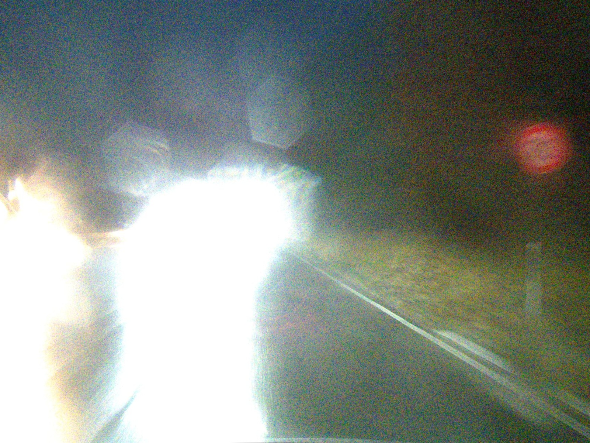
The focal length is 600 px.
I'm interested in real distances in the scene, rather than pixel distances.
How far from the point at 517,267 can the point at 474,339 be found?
4779mm

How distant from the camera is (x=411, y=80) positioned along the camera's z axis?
71.5 ft

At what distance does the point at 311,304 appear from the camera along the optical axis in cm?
1189

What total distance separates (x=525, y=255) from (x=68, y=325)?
8483mm

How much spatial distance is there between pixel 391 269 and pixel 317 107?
135ft

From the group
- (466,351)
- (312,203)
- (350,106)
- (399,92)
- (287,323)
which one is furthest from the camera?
(312,203)

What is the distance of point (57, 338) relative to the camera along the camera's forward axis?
771 cm

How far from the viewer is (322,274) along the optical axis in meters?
18.4

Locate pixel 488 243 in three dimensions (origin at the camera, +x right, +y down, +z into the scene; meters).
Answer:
(4.75, 0.51, 14.76)

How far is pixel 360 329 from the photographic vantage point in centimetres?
903

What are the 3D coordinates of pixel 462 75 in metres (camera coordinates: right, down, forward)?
(5.06, -4.20, 18.07)

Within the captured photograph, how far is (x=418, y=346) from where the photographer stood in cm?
765

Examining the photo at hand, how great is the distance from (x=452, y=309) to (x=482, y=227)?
554 centimetres

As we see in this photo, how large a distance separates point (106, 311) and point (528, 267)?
7921 millimetres

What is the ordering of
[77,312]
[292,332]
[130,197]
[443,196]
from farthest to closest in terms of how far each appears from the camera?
1. [130,197]
2. [443,196]
3. [77,312]
4. [292,332]

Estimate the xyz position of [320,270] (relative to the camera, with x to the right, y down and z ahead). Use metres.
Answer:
(0.87, 1.59, 20.43)

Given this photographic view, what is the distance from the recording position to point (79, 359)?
671 centimetres

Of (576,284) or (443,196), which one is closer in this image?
(576,284)

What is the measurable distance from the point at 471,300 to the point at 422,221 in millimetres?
11786

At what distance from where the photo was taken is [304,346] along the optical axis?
24.9 ft

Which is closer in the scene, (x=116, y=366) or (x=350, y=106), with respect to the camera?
(x=116, y=366)

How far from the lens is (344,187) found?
39.3 m
